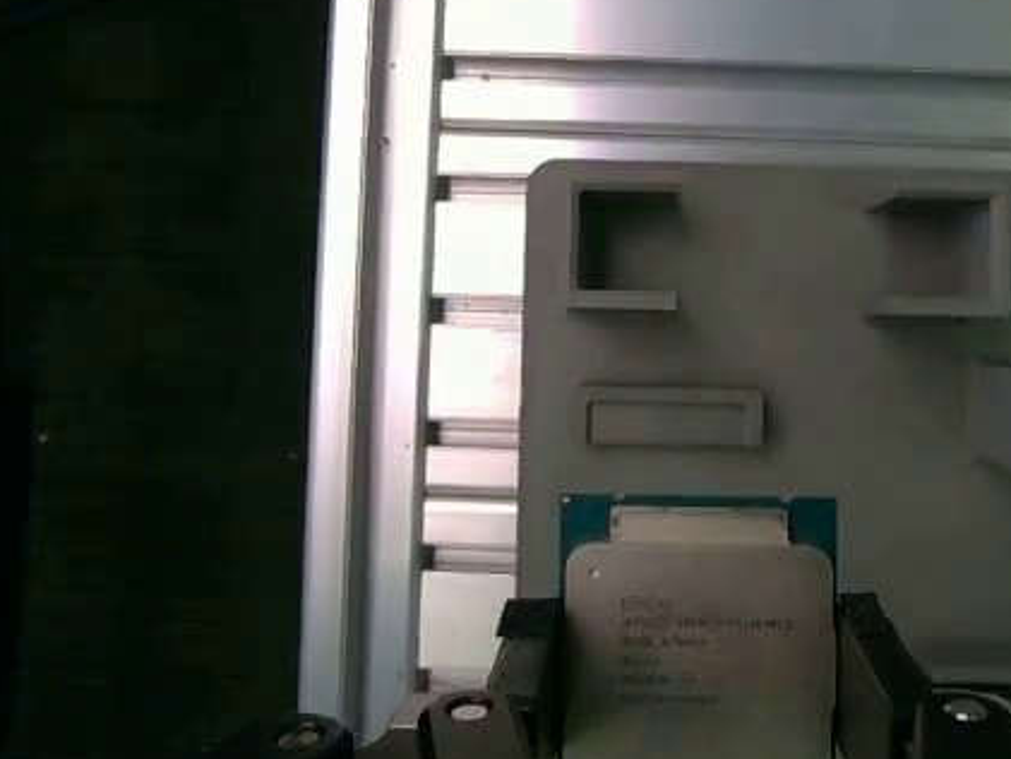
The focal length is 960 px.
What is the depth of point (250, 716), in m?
1.127
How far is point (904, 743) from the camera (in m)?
0.115
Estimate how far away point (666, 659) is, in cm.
15.0
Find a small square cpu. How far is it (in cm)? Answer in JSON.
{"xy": [700, 601], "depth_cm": 15.0}
